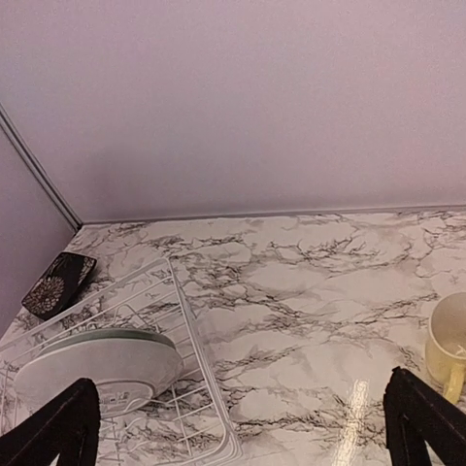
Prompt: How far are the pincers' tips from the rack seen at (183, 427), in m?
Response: About 0.366m.

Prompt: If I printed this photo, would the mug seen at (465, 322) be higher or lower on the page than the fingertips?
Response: Higher.

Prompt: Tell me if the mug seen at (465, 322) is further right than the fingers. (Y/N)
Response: Y.

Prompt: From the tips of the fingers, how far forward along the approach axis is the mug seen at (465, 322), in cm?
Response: About 16.4cm.

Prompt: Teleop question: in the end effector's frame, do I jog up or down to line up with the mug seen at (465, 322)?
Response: Down.

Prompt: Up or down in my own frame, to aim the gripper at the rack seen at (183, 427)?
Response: Down.

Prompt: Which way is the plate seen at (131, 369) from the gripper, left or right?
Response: Left.

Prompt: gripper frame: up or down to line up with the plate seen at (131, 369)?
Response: Down.

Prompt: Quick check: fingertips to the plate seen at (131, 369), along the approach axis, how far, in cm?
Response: About 16.7cm.

